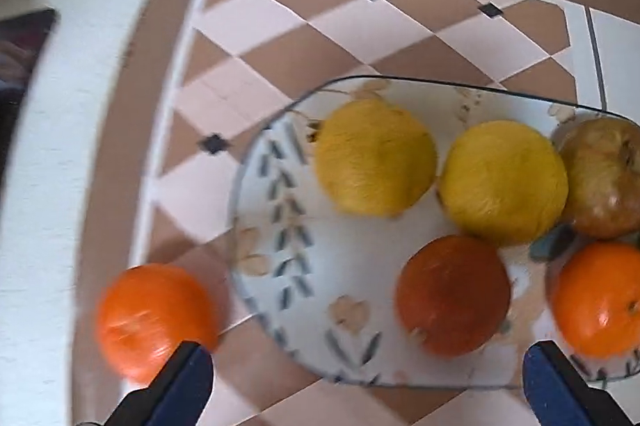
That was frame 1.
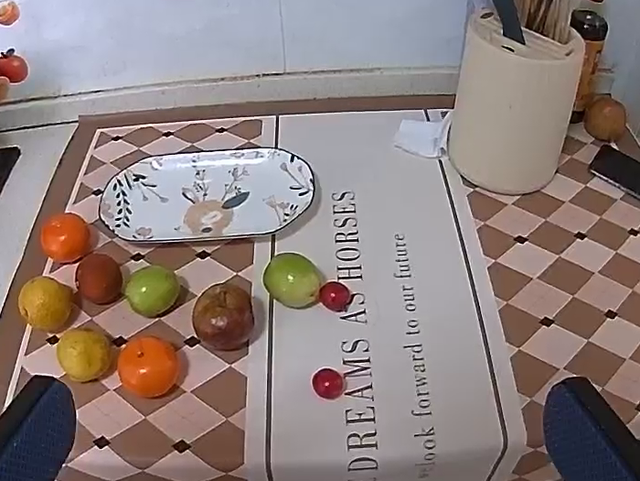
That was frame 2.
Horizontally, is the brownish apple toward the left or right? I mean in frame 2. left
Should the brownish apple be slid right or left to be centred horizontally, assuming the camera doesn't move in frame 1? left
